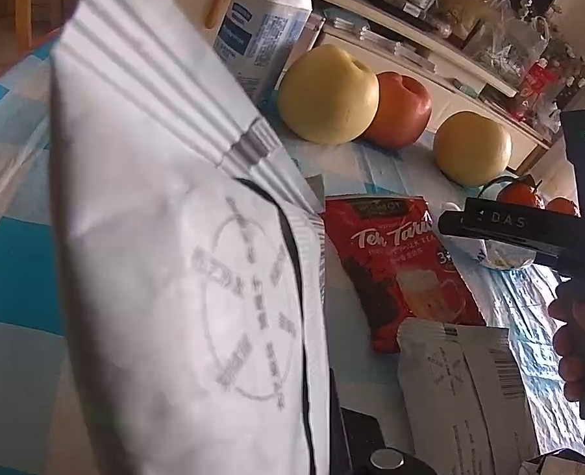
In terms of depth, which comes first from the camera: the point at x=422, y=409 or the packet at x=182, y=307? the packet at x=182, y=307
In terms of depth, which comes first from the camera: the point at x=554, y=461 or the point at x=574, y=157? the point at x=554, y=461
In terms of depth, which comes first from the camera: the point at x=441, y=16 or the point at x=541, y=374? the point at x=541, y=374
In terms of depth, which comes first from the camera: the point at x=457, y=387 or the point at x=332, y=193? the point at x=457, y=387
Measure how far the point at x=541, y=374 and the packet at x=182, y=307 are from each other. 290 mm
